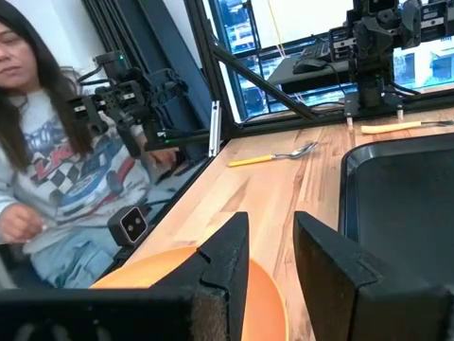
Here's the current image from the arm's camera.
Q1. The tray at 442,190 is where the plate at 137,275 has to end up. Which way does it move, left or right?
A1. Right

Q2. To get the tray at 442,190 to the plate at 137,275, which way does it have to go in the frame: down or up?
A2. Down

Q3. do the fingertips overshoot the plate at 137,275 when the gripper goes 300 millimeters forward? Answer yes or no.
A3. Yes

